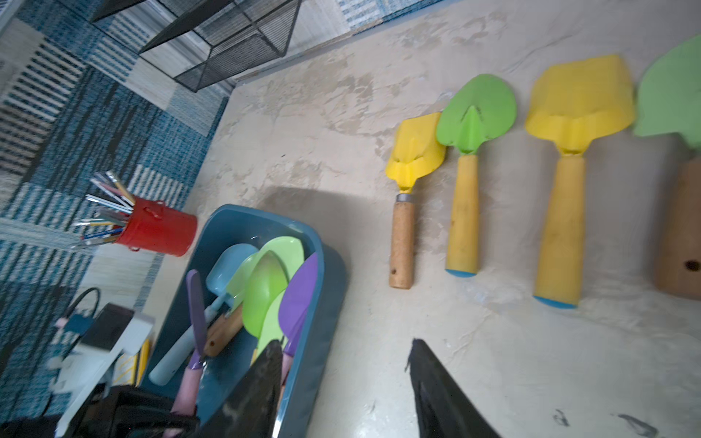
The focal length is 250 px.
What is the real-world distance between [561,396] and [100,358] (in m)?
0.377

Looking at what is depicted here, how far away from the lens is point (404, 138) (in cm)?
28.5

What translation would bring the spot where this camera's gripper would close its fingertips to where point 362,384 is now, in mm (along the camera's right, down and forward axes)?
(15, 103, 147)

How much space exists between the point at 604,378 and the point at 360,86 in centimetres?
39.3

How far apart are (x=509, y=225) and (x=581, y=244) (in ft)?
0.171

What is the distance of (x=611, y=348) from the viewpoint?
0.534 feet

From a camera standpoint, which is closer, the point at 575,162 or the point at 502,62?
the point at 575,162

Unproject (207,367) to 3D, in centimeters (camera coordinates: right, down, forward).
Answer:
(-20.9, 21.1, 37.0)

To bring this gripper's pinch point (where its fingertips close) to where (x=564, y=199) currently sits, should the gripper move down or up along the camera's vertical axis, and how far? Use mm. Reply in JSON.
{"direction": "up", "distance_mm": 63}

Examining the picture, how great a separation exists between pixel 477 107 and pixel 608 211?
0.431 feet

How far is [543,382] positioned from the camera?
175mm

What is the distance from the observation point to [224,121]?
639mm

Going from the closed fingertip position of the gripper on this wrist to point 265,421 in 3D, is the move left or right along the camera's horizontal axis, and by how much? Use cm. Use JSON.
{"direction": "left", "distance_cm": 2.7}

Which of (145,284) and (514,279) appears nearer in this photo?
(514,279)

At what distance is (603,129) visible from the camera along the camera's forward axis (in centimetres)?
17.9

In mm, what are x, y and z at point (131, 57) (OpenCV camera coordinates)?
(-494, -343, 564)

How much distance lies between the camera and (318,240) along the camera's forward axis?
9.20 inches

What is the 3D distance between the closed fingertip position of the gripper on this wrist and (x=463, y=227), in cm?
15.9

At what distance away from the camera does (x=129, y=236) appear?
1.479ft

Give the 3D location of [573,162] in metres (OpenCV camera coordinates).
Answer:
(0.167, -0.037, 0.180)

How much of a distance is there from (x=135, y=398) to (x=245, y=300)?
0.443 ft

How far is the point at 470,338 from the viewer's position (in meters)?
0.207

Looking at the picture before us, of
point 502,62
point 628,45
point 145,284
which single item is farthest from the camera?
point 145,284

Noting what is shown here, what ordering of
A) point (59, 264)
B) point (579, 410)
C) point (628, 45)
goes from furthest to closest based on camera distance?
point (59, 264) > point (628, 45) > point (579, 410)

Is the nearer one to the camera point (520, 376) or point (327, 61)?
point (520, 376)

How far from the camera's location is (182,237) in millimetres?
514

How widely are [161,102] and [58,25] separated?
0.188m
